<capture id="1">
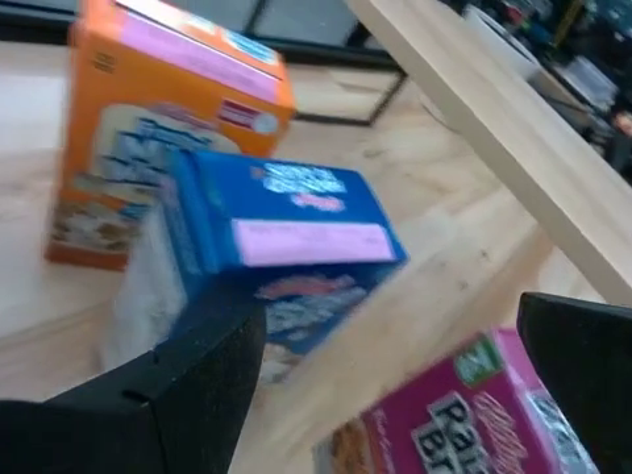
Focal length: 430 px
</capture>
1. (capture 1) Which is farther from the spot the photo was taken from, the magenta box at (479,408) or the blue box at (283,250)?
the magenta box
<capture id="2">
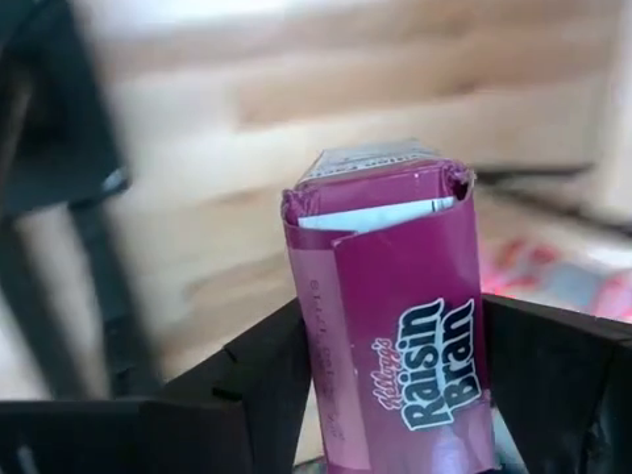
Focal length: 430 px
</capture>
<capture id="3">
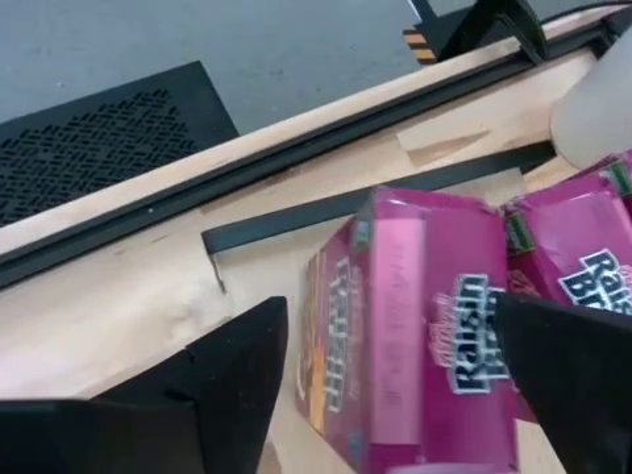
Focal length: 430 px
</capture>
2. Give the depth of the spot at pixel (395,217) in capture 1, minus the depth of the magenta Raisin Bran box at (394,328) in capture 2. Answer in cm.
32.8 centimetres
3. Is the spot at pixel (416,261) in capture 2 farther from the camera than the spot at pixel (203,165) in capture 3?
no
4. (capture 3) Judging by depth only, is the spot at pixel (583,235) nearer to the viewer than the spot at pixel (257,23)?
yes
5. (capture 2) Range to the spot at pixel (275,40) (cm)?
28.4 centimetres
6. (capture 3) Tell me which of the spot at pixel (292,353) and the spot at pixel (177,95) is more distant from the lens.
the spot at pixel (177,95)
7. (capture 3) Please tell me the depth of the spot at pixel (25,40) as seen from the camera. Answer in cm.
123.6 centimetres
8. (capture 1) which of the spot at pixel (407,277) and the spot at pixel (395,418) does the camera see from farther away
the spot at pixel (407,277)
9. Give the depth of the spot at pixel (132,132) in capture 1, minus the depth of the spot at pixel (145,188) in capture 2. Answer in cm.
-11.9 centimetres
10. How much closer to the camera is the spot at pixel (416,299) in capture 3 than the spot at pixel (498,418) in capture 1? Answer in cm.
3.2 centimetres
